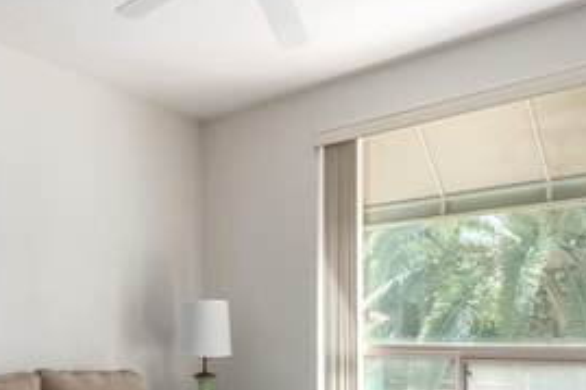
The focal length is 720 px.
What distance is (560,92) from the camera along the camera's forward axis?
12.4 ft

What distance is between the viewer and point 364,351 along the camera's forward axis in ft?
14.4

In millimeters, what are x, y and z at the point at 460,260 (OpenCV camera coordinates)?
(936, 378, 4090)

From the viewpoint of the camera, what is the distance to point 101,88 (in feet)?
15.5

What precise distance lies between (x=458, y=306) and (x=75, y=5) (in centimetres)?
256

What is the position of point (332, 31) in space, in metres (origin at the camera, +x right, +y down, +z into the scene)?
(0.20, -0.83, 3.94)

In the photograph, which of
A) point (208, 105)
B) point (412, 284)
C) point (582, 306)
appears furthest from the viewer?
point (208, 105)

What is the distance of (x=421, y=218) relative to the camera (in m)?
4.28

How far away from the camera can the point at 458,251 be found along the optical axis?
4.11m

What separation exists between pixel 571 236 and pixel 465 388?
0.99 meters

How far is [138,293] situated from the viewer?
472cm

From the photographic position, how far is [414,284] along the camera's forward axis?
4.26 meters

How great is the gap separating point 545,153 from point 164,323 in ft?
8.69

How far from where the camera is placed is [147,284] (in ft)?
15.7

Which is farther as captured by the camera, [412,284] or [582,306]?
[412,284]

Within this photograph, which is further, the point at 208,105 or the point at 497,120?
the point at 208,105

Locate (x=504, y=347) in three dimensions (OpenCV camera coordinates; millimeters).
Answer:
(1119, 817, 3818)

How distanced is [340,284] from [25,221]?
76.0 inches

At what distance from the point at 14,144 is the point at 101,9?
1007 millimetres

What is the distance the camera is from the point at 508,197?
3.94 metres

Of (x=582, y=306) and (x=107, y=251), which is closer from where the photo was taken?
(x=582, y=306)

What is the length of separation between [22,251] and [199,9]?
169 cm

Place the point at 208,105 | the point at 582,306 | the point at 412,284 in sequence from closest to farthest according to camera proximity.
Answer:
the point at 582,306 < the point at 412,284 < the point at 208,105
